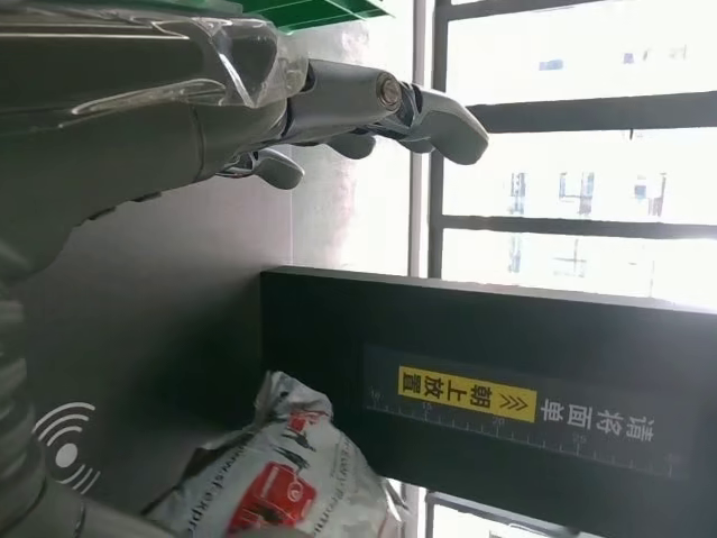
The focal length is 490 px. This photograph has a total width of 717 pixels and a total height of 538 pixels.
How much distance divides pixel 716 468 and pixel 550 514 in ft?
0.329

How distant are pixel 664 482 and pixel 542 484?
2.76 inches

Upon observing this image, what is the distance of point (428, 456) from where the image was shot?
34.6cm

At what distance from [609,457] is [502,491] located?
74 millimetres

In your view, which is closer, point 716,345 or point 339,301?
point 716,345

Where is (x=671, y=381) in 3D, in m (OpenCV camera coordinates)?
(0.181, 0.065, 0.275)

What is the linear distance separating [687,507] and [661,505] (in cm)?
1.3

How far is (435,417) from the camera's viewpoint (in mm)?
342

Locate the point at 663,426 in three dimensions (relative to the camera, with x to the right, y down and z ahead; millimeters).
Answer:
(179, 92, 278)

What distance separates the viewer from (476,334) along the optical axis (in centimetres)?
32.4

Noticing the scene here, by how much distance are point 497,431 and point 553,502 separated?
55mm

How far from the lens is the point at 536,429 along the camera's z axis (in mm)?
311

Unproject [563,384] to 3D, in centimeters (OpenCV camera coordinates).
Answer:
(12.9, 7.3, 30.1)

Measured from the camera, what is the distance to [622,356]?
0.937 ft

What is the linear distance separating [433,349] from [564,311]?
91mm

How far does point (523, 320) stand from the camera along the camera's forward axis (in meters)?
0.309

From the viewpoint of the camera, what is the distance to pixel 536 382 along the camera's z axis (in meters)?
0.309

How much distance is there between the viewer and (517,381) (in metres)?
0.314

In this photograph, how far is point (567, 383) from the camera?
0.300m
